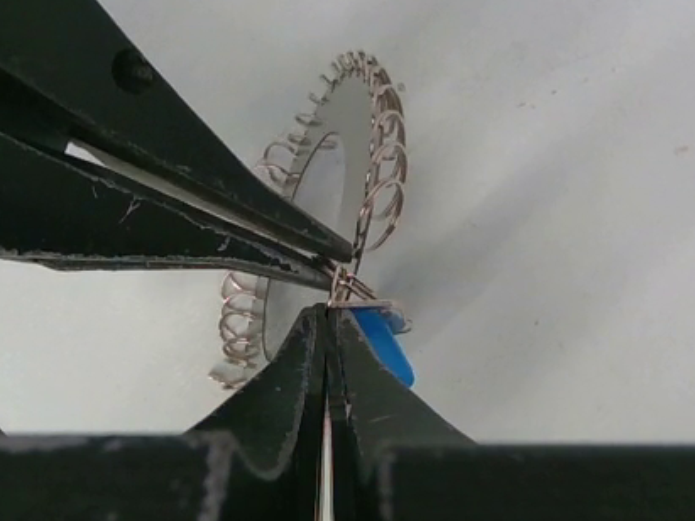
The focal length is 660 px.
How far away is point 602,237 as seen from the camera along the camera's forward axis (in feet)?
1.008

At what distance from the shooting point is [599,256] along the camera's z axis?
307 millimetres

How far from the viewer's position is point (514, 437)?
30.2 cm

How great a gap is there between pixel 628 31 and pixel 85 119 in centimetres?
28.2

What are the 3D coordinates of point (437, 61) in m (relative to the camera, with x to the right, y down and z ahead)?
(0.043, -0.095, 0.314)

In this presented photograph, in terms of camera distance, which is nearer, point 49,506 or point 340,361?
point 49,506

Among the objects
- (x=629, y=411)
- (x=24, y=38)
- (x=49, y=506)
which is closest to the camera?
(x=49, y=506)

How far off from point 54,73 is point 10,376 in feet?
0.807

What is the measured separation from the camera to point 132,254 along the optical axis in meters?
0.131

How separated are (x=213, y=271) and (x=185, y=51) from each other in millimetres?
108

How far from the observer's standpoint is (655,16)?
31.4 cm

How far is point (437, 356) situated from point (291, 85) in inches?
5.69

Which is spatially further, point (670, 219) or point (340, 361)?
point (670, 219)

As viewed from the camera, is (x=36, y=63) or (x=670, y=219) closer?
(x=36, y=63)

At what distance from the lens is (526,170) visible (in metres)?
0.310

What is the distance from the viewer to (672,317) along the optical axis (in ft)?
0.997

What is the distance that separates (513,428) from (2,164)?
25.4 cm

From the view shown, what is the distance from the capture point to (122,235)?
0.128m

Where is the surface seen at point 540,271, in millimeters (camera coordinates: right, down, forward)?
(89, 5, 307)

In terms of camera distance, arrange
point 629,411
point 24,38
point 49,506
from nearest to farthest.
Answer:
point 49,506 → point 24,38 → point 629,411

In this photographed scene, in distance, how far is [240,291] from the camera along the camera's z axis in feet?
1.010

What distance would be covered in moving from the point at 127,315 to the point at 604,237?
0.225 meters

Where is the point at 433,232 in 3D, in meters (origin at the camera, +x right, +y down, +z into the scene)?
(0.040, -0.013, 0.309)
